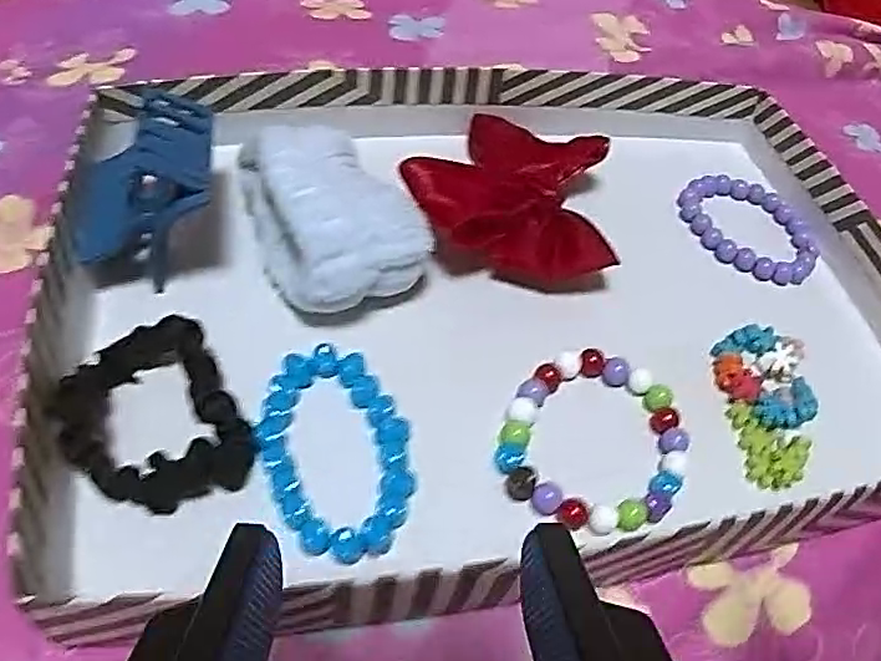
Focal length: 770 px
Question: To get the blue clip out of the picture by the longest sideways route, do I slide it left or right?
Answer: right

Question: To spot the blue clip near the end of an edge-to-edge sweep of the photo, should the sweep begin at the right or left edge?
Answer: right

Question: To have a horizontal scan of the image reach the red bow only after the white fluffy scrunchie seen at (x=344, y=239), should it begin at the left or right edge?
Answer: left

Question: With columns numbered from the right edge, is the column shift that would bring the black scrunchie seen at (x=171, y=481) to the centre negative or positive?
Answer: negative

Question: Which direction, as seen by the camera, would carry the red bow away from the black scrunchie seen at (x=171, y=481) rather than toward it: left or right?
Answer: right

